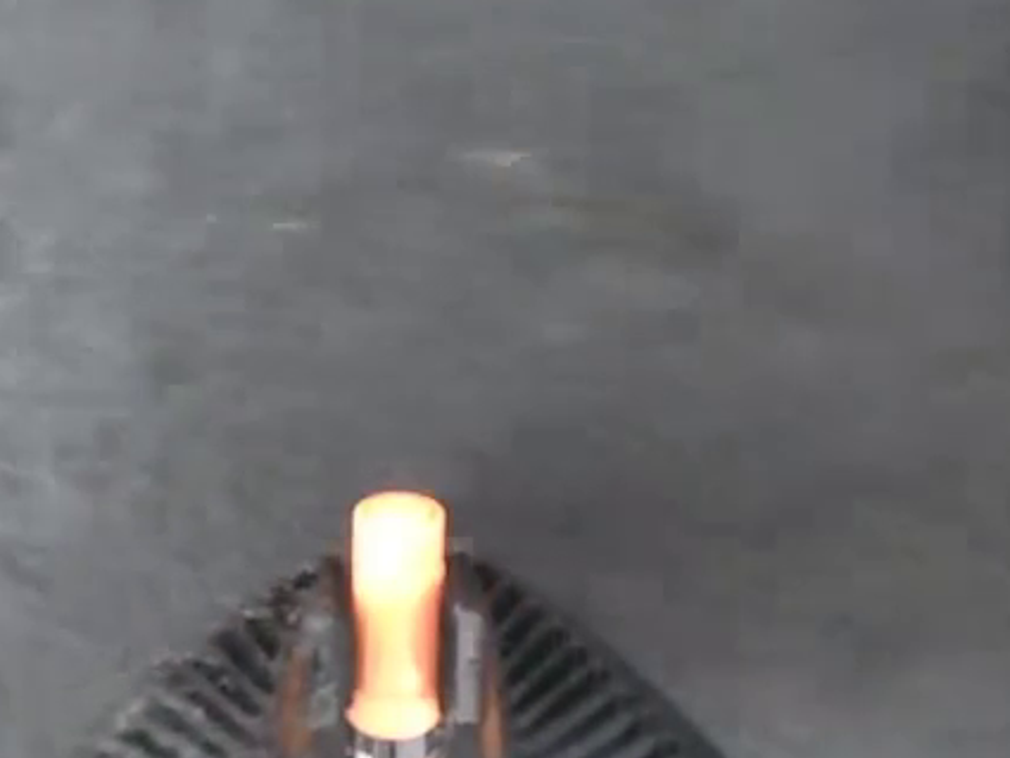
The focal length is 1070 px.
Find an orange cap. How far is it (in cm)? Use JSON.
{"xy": [398, 607], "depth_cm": 12.4}
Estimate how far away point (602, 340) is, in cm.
12.6
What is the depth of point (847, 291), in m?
0.122
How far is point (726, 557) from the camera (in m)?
0.139
